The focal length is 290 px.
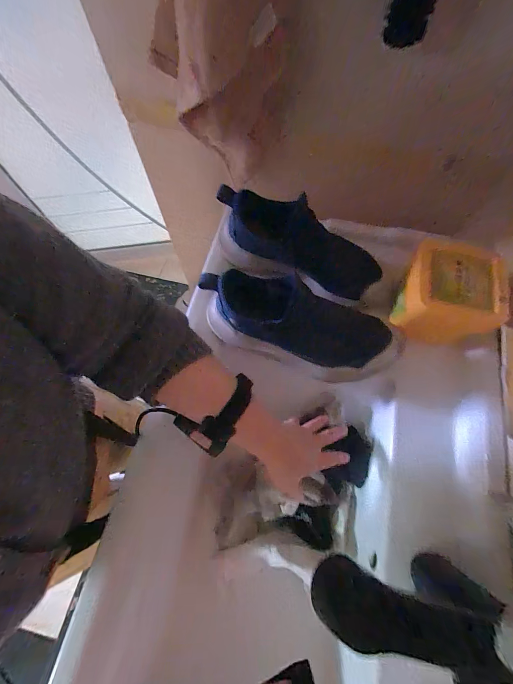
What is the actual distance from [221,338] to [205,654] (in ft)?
1.358

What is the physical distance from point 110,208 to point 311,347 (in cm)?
114.9

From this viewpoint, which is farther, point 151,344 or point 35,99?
point 35,99

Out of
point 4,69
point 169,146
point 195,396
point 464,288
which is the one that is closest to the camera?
point 195,396

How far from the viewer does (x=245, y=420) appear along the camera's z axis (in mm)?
354

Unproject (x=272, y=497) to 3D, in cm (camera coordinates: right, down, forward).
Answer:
(2.4, 23.8, 44.4)

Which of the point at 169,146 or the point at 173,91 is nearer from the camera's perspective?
the point at 173,91

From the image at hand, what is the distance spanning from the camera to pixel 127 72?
1.606 feet

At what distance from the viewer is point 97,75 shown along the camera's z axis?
55.6 cm

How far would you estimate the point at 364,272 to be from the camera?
0.478 m

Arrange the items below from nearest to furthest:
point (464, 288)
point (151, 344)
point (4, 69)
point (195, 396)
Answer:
point (151, 344) → point (195, 396) → point (464, 288) → point (4, 69)

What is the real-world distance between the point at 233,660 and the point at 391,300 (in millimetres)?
530

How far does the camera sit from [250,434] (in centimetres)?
35.0

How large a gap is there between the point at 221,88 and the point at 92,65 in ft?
1.140

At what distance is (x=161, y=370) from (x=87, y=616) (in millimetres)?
373

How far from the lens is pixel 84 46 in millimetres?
506

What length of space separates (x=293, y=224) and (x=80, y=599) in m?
0.608

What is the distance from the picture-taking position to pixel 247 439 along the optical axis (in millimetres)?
345

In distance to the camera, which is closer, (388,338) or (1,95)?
(388,338)

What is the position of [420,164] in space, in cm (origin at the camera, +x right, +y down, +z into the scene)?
(27.1, -29.4, 48.0)

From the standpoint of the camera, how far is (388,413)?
458 millimetres

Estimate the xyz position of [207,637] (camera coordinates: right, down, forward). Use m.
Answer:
(-0.065, 0.395, 0.387)

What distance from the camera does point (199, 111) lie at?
1.509 feet
